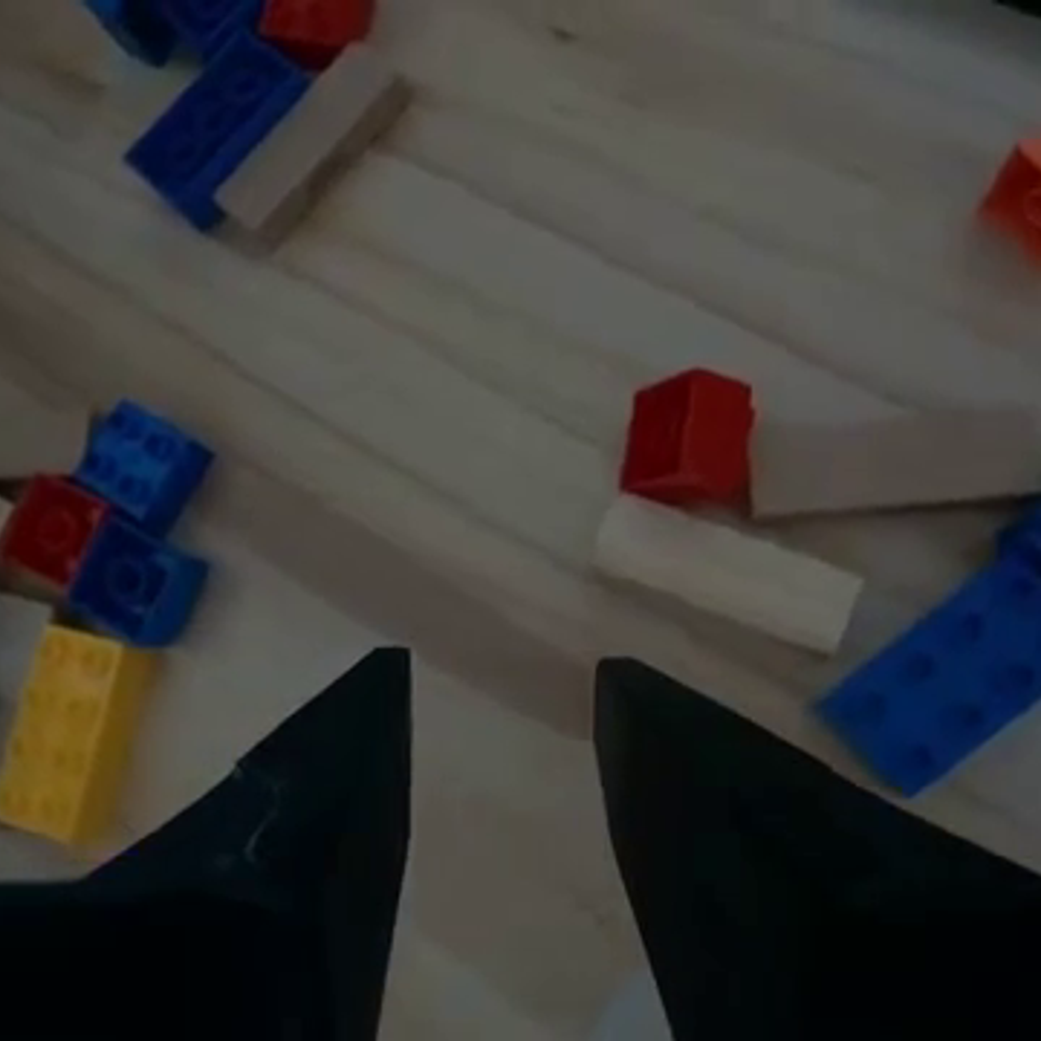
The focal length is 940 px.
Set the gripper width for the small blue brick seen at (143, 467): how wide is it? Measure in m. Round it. 0.04m.
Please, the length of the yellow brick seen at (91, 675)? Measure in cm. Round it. 6cm.
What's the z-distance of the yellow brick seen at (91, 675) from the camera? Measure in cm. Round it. 30cm.
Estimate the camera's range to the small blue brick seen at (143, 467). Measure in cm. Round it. 31cm.
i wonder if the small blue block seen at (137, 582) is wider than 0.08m No.
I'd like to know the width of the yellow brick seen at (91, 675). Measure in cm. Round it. 4cm.
